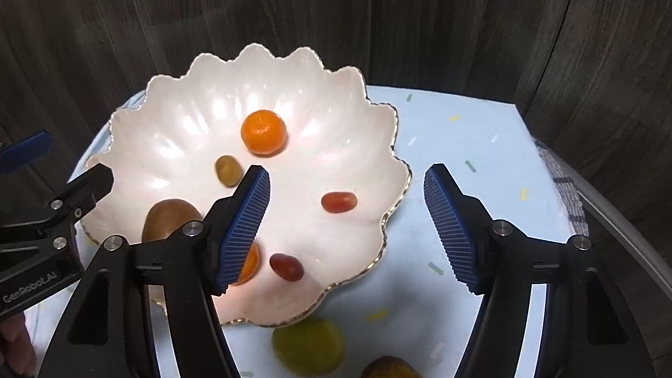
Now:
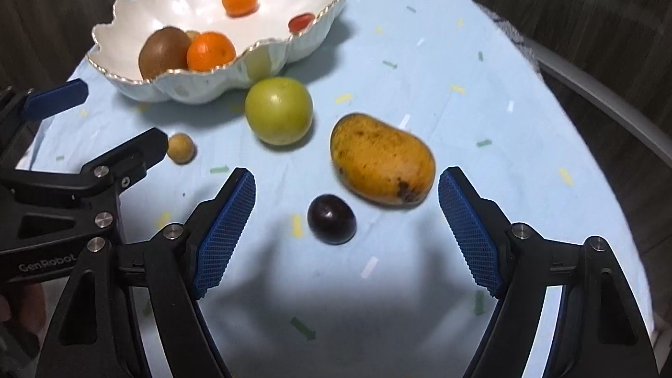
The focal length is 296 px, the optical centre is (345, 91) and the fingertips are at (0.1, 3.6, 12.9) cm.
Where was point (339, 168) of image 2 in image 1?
out of view
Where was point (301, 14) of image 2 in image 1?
[340, 192]
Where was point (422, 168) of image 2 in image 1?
out of view
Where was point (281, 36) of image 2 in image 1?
[313, 214]
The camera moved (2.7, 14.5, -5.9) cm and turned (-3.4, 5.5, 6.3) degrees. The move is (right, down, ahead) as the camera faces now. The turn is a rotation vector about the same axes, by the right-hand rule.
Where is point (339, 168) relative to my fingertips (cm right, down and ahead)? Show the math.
Match in image 1: out of view, so can't triangulate
Estimated depth: about 17.0 cm
Right of the camera = (x - centre x) * depth / focal length = (339 - 345) * 17.0 / 296 = -0.3 cm
Down from the camera = (y - centre y) * depth / focal length = (168 - 91) * 17.0 / 296 = 4.4 cm
From the fingertips = (right, down, depth) - fingertips = (-0.3, 4.4, 17.0) - (0.1, 3.6, 12.9) = (-0.4, 0.8, 4.1) cm
Would closing now pinch that exact spot? no
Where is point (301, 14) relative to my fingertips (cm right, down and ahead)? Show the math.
Match in image 1: (340, 192)
Lens distortion: small
Without the rotation = (340, 192) rotated by (3.4, -5.5, -6.3) degrees = (322, 175)
Shift in y = 175 - 14 = 161 px
Pixels from centre = 175 - 91 = 84 px
Depth = (focal length * move down - pixels from centre * move ahead) / shift = (296 * 14.5 - 84 * (-5.9)) / 161 = (4292 - (-495.6)) / 161 = 4787.6 / 161 = 29.7 cm
Right of the camera: about -4.6 cm
Down from the camera: about -8.0 cm
From the fingertips = (right, down, depth) - fingertips = (-4.6, -8.0, 29.7) - (0.1, 3.6, 12.9) = (-4.7, -11.6, 16.8) cm
Would closing now pinch that exact spot? no
